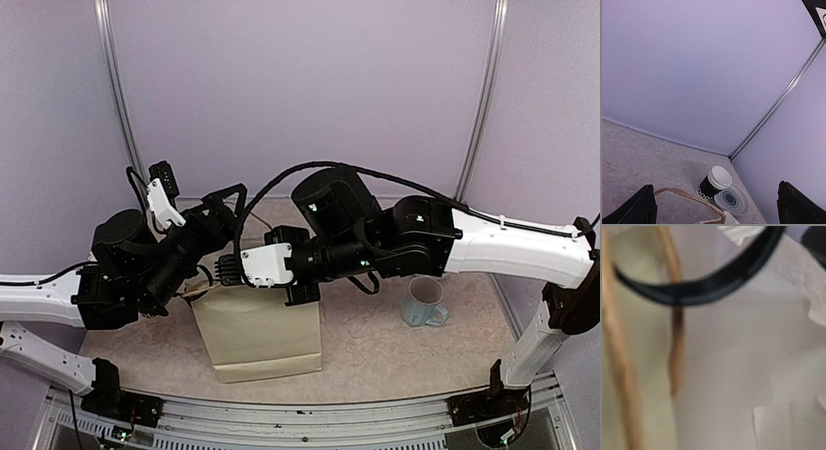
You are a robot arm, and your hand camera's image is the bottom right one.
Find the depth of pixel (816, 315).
69.7 cm

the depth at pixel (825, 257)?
10.8 cm

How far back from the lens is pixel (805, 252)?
73.3 cm

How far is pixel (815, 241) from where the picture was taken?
11.6 cm

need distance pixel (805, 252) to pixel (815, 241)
64.0 cm

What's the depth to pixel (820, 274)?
74.5 cm

